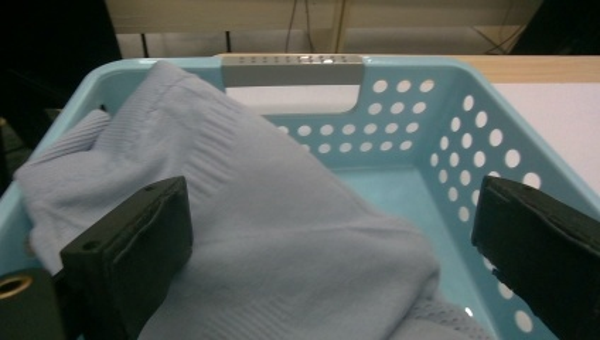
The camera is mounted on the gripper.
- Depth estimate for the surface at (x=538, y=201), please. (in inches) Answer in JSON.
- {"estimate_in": 2.8}
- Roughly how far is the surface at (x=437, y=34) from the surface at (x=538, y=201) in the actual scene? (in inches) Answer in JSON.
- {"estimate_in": 87.9}
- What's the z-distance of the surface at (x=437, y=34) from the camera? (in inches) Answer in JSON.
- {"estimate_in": 76.9}
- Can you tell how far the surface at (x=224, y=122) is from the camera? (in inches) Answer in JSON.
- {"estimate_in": 5.2}
